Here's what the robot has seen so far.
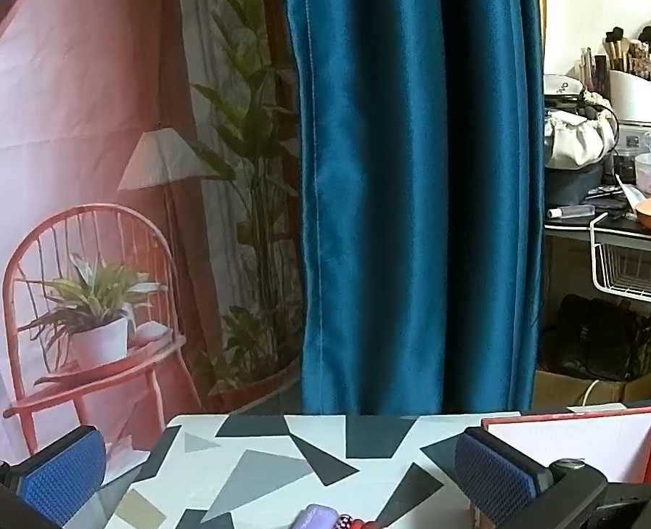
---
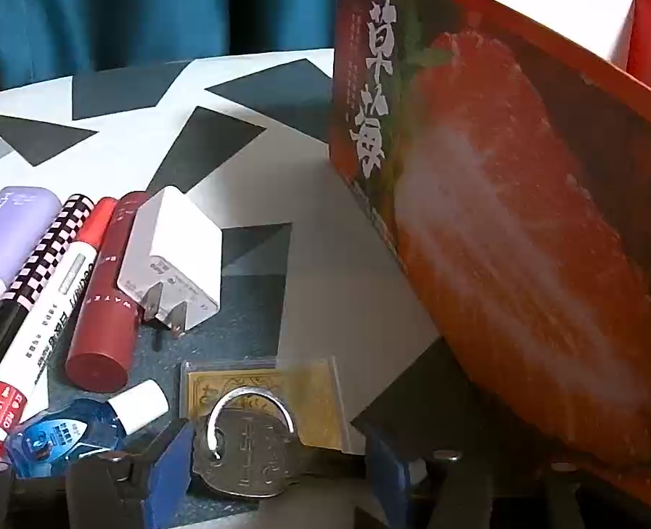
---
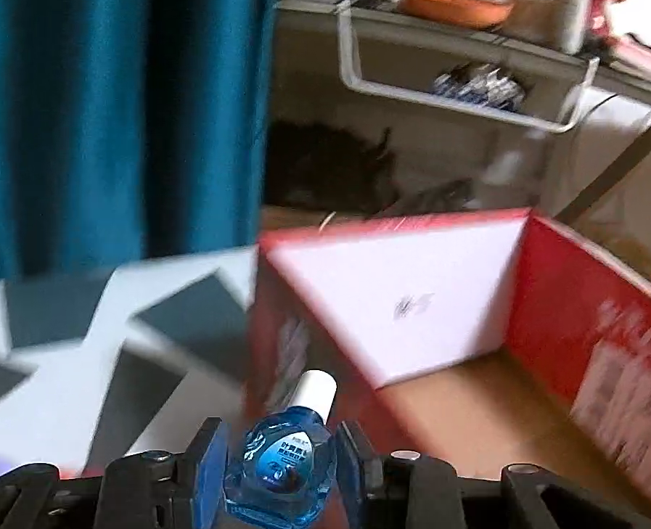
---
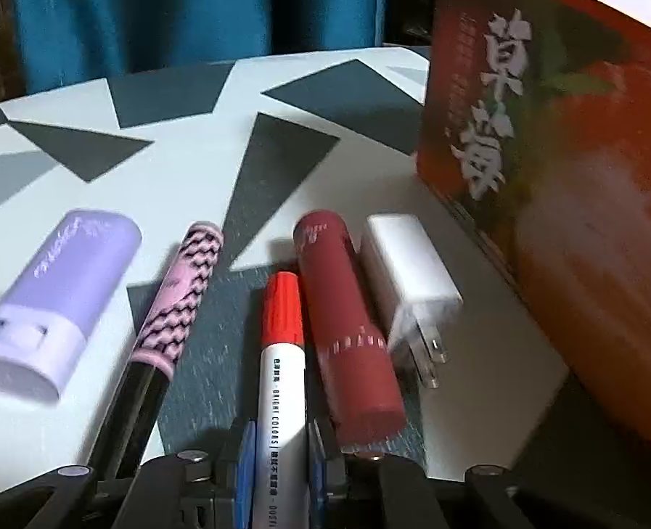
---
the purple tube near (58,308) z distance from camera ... 16.8 cm
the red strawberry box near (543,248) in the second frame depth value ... 13.5 cm
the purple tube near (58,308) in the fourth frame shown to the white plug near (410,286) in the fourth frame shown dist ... 11.7 cm
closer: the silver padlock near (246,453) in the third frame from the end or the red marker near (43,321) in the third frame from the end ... The silver padlock
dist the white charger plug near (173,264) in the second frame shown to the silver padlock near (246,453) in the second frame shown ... 6.8 cm
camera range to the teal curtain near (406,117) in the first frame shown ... 63.3 cm
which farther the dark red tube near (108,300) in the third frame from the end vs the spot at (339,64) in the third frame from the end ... The spot at (339,64) in the third frame from the end
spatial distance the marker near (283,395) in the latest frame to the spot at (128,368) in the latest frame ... 5.3 cm
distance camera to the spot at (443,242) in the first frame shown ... 69.5 cm
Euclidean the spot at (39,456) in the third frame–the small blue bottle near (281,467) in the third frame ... 21.7 cm
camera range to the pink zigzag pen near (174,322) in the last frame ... 17.8 cm
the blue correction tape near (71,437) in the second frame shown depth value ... 14.0 cm
